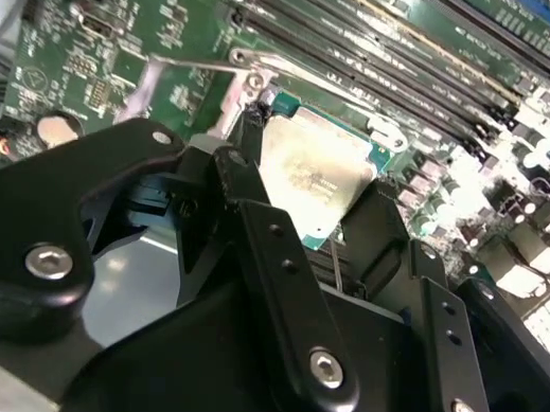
Point (x=413, y=48) is how far from the camera? Answer in inches.
Answer:
7.6
Which one is closer to the lens, point (x=372, y=265) or point (x=68, y=194), in this image?
Answer:
point (x=68, y=194)
Work out how much farther point (x=147, y=269) lies from the camera than point (x=188, y=354) does. Answer in inches.
Answer:
6.7
How far is it from point (x=372, y=265) over to point (x=188, y=354)? Answer in inches.
Answer:
3.2
Depth estimate for point (x=472, y=175), please. Answer in inches.
Answer:
9.2
